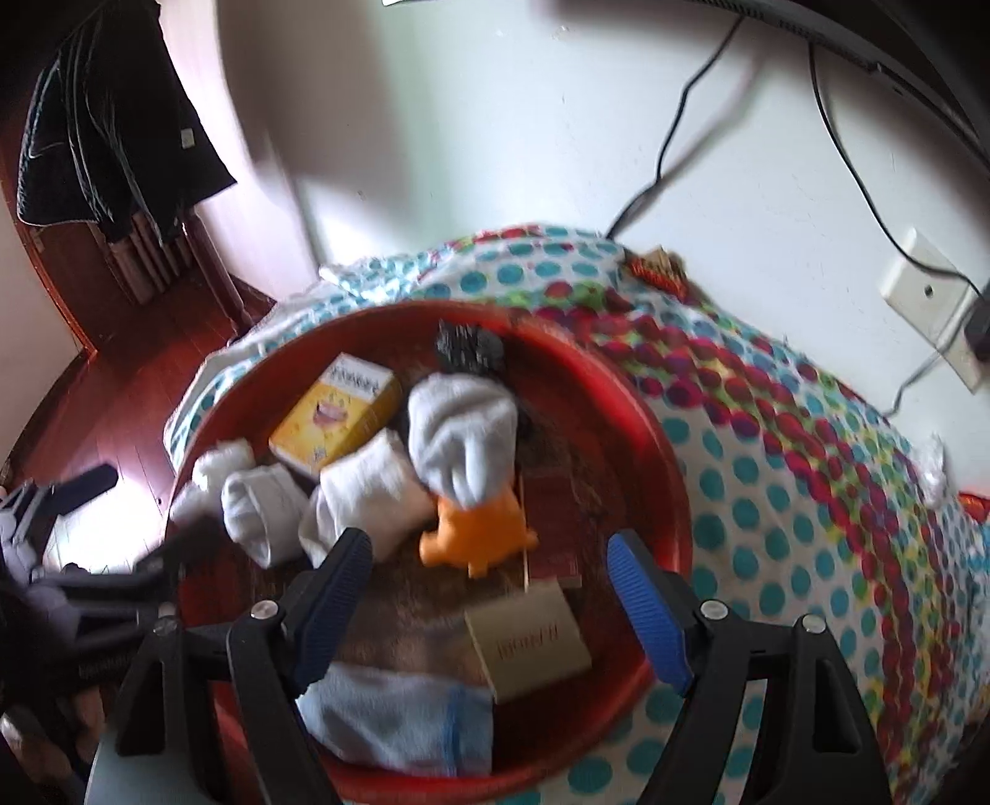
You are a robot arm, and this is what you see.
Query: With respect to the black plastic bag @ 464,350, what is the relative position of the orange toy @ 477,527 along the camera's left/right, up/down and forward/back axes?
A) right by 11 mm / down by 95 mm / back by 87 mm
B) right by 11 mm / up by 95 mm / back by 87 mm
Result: A)
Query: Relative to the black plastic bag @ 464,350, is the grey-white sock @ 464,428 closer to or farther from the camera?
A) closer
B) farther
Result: A)
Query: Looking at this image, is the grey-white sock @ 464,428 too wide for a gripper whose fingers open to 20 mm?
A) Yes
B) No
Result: A)
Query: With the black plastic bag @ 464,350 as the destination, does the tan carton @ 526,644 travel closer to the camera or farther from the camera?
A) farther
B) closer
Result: A)
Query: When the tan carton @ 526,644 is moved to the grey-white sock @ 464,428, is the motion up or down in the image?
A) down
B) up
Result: B)
